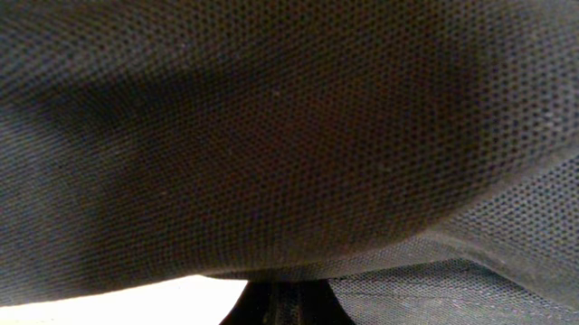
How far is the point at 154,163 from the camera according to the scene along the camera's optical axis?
0.211ft

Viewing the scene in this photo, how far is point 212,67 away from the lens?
6.1cm

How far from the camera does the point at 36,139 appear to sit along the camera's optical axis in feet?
0.213

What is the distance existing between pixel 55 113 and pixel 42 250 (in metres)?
0.031

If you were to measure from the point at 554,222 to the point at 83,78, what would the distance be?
0.101 meters

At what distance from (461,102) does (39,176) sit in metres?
0.089

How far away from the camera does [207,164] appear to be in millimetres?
61

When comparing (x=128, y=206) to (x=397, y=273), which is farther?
(x=397, y=273)

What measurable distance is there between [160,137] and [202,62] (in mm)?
19

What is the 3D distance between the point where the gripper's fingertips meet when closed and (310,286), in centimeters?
2.7

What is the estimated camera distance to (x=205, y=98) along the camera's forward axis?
6.3 cm

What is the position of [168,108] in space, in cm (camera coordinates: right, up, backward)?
(-2.6, 1.1, -6.4)

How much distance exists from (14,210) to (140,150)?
33mm

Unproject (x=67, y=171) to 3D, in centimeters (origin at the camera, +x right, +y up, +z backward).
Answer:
(-5.0, -0.2, -6.7)

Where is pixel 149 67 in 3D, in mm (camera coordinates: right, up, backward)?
(-28, 20, -60)

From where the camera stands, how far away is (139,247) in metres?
0.062

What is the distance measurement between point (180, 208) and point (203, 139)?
15 mm

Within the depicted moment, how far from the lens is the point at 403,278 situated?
0.089 m

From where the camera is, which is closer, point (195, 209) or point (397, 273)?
point (195, 209)

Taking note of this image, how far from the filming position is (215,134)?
0.204 ft

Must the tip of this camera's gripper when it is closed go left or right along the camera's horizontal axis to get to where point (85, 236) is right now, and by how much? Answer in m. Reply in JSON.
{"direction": "left", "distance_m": 0.044}

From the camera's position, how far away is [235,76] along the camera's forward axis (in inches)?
2.40

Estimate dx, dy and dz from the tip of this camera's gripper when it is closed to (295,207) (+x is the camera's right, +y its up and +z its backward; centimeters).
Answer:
(0.2, 2.6, 4.0)
